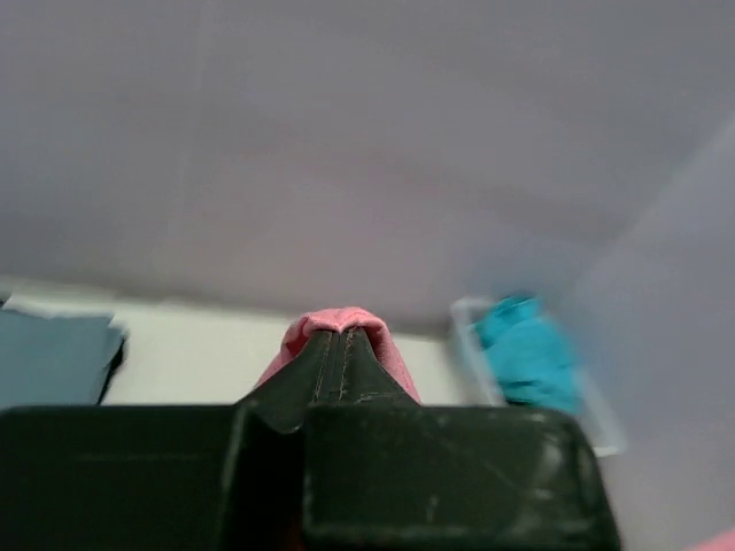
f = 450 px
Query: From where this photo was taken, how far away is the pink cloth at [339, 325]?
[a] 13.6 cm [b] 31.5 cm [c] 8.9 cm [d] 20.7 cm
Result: [a]
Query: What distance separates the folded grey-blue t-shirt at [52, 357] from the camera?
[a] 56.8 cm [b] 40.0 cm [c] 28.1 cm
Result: [a]
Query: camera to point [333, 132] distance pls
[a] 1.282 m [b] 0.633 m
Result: [b]
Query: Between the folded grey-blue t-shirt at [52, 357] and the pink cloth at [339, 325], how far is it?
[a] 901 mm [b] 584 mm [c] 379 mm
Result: [b]
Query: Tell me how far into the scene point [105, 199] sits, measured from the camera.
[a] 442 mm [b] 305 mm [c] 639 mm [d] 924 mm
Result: [c]
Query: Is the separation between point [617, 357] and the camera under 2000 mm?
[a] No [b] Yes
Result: [b]
